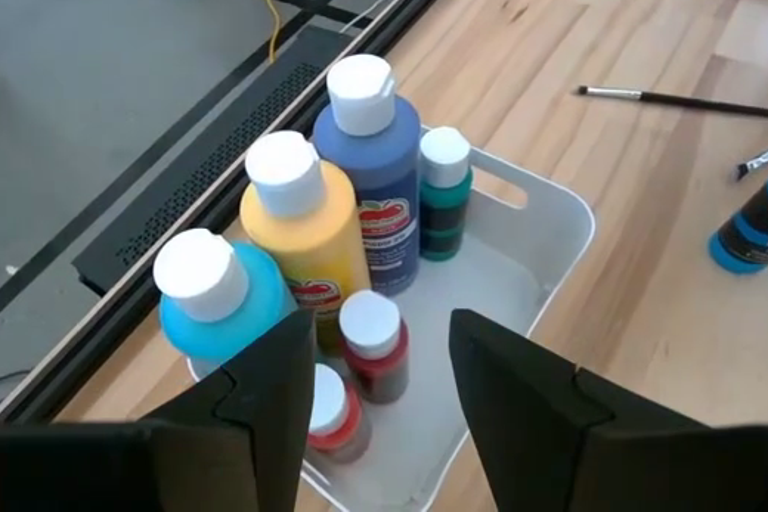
The gripper, to aim squarely at the teal bottle at column 445, row 145, must move in the image up.
I need to move sideways to line up with the white cap at column 201, row 276, and the move is 6 centimetres left.
The distance from the camera to the white cap at column 201, row 276 is 16 centimetres.
Only counting the approach direction, the teal bottle at column 445, row 145 is forward of the fingertip plane by 16 centimetres.
